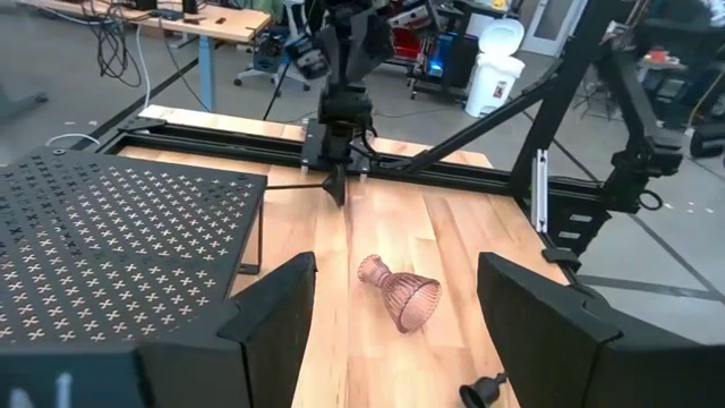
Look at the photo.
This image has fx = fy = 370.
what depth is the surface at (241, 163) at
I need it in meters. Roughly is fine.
0.64
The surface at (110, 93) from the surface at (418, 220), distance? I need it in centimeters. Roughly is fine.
297
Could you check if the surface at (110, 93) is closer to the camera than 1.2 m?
No.
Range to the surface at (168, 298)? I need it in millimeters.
235
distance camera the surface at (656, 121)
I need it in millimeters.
677
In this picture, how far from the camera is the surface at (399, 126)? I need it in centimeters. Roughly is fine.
308
